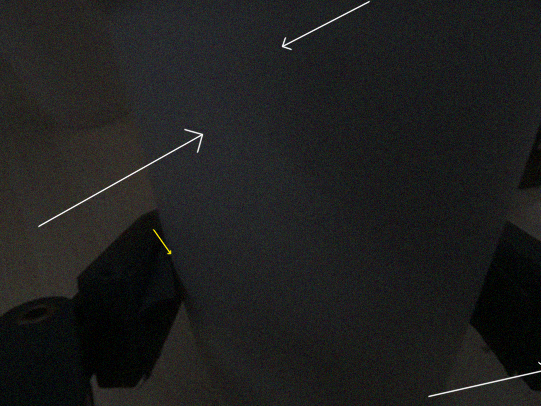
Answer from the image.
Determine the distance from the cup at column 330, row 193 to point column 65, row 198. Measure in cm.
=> 18.1 centimeters
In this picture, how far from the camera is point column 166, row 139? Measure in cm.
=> 5.2 centimeters
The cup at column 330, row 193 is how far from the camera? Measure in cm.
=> 4.4 centimeters
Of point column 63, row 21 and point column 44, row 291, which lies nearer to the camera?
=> point column 44, row 291
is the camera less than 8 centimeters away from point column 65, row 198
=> no
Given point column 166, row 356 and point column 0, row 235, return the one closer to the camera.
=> point column 166, row 356
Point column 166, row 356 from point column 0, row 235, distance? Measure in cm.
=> 10.9 centimeters
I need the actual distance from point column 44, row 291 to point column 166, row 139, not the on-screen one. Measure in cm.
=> 13.0 centimeters
